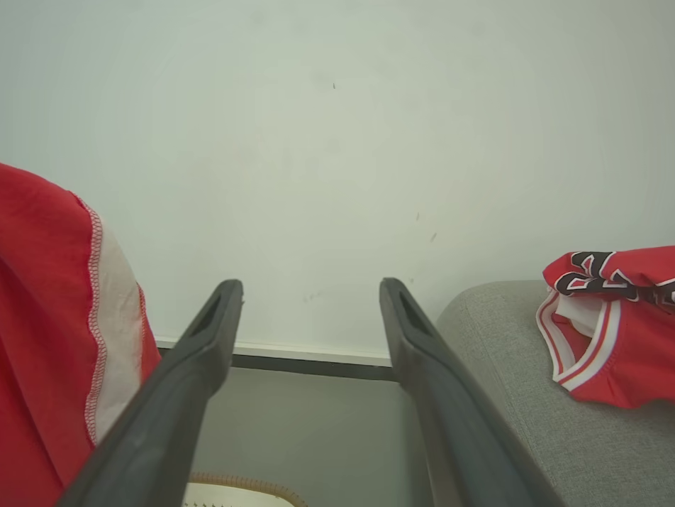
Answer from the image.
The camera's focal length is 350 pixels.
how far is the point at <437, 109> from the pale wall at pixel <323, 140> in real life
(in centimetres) 18.4 cm
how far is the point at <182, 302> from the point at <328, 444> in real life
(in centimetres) 42.7 cm
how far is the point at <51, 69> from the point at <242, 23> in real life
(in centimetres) 36.4 cm
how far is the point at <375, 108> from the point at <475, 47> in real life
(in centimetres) 16.0 cm
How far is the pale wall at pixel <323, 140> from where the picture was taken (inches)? 22.9 in
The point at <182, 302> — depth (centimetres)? 73.1 cm
